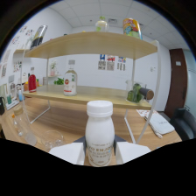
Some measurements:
Input: Compute the norm of the vector from the white plastic bottle at (100, 131) to the two-level wooden shelf at (92, 46). I need it in millimetres. A rough figure will do.
Output: 244 millimetres
Input: At what distance from the camera does the spot at pixel (149, 97) appear? I need it in millimetres. A rough figure will do.
Output: 125 millimetres
Input: How far is the red label at (67, 81) from me, looking through this camera? I need it in millimetres. A rough figure will do.
Output: 182 millimetres
